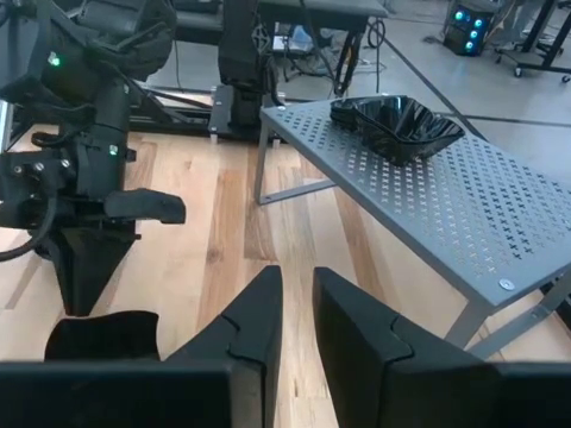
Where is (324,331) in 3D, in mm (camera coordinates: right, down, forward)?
(9, 28, 93)

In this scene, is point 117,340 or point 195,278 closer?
point 117,340

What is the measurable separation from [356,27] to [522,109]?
123.45 inches

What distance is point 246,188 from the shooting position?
570 millimetres

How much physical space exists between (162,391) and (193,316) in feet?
1.193

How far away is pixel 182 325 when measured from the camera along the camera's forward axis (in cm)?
36.9

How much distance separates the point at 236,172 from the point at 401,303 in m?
0.310

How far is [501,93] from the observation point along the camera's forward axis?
3862mm

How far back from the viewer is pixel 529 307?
0.452 meters

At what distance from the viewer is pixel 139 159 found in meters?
0.596

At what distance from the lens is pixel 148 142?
64.3 cm

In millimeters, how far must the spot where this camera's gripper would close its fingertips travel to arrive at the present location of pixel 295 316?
300

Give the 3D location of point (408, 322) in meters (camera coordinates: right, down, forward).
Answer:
(0.023, 0.020, 0.073)

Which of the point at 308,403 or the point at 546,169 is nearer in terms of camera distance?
the point at 308,403

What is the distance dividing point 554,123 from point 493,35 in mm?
1895

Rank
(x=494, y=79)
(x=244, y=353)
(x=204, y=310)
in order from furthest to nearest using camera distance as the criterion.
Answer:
1. (x=494, y=79)
2. (x=204, y=310)
3. (x=244, y=353)

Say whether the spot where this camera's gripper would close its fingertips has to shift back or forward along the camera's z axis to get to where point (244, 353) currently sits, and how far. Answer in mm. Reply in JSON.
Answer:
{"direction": "back", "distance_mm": 50}

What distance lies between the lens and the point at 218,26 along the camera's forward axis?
1.067 meters

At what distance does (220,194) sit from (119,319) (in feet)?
0.779

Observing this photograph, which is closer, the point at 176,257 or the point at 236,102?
the point at 176,257

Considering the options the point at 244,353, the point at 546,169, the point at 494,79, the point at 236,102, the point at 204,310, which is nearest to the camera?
the point at 244,353

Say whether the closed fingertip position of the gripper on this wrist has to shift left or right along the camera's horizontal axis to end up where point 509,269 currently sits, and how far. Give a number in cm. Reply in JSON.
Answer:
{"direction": "right", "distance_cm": 15.9}

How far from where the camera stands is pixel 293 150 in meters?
0.675

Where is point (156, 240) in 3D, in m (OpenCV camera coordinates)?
(-0.157, 0.033, 0.458)

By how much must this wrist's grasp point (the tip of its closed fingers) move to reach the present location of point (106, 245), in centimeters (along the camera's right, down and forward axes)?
(-15.5, 0.7, 20.7)

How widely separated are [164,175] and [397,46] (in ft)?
16.178

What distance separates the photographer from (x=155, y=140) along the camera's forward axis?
2.118 ft
